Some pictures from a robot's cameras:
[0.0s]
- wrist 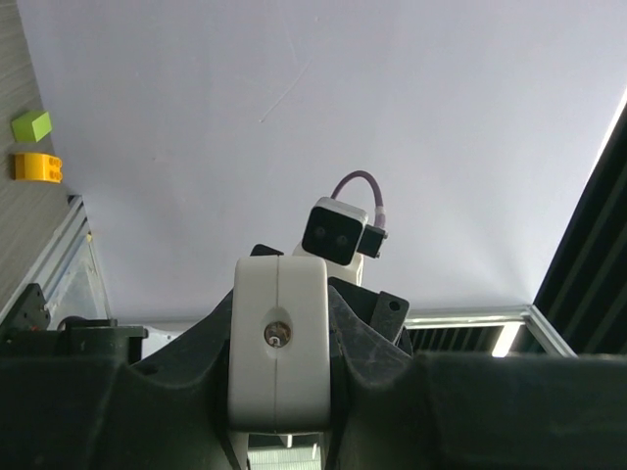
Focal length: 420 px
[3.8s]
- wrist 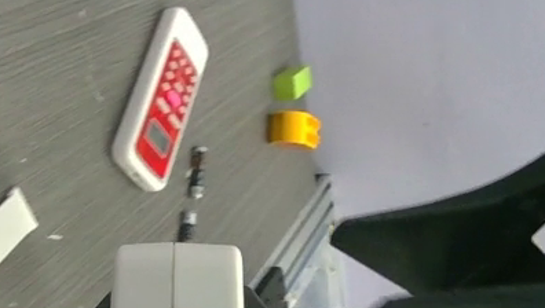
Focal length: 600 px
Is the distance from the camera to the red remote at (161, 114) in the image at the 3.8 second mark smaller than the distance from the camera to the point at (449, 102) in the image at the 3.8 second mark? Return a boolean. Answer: True
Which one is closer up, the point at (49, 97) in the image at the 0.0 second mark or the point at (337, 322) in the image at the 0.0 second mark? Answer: point at (337, 322) in the image at the 0.0 second mark
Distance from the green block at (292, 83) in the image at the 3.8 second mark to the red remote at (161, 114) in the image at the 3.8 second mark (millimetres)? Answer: 251
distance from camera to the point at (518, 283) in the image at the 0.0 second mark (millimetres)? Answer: 954
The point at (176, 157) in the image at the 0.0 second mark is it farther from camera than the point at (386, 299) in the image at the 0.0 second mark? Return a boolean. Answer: True
